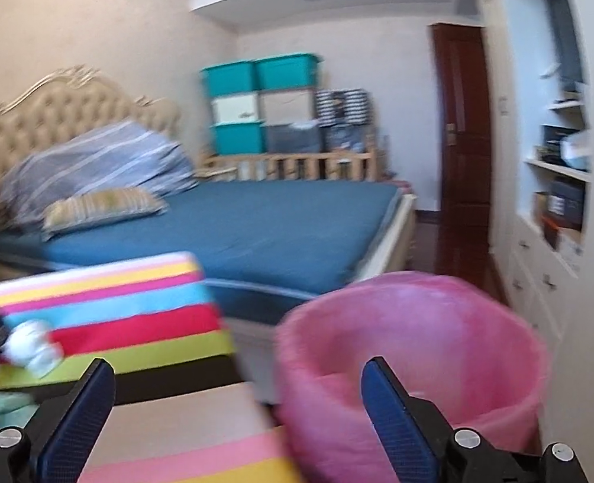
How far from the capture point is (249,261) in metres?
0.95

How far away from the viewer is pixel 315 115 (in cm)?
326.9

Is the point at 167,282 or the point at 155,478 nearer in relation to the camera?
the point at 155,478

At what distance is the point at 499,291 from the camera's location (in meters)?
2.11

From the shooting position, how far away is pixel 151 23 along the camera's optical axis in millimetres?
2820

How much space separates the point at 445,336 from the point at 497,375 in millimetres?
78

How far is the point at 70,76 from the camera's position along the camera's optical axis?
204.6 cm

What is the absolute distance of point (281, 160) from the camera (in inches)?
136.44

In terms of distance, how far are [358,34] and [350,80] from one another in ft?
1.89

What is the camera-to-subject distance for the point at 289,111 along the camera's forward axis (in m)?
3.33

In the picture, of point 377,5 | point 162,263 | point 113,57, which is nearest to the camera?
point 162,263

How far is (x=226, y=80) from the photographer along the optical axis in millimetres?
3448

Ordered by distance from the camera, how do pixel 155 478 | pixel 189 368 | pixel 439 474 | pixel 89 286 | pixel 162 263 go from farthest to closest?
pixel 162 263
pixel 89 286
pixel 189 368
pixel 155 478
pixel 439 474

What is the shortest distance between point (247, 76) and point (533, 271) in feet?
10.01

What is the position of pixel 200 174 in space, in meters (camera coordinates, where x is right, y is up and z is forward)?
(-0.886, 0.634, 3.307)

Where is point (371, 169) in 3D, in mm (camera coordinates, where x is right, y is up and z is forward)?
(677, 640, 3181)

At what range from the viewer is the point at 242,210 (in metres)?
1.55

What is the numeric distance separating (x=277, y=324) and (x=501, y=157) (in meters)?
2.17

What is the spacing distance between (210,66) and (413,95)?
223.9 centimetres

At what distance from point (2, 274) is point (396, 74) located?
3967 mm

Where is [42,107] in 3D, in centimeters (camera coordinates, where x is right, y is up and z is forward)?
(-161.4, 93.2, 185.4)

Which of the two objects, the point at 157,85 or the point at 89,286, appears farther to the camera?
the point at 157,85

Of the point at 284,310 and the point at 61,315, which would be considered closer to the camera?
the point at 61,315
